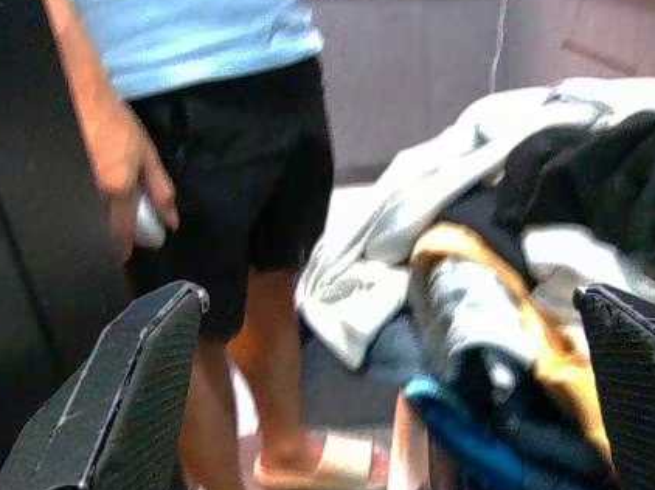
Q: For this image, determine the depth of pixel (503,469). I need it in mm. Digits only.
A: 272
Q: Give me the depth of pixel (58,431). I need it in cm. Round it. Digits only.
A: 7
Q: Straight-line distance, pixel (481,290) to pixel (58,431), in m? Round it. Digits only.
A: 0.24
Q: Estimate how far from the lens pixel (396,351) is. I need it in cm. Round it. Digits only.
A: 34
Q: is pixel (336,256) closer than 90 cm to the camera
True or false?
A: True.
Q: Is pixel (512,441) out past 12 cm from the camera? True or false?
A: True.
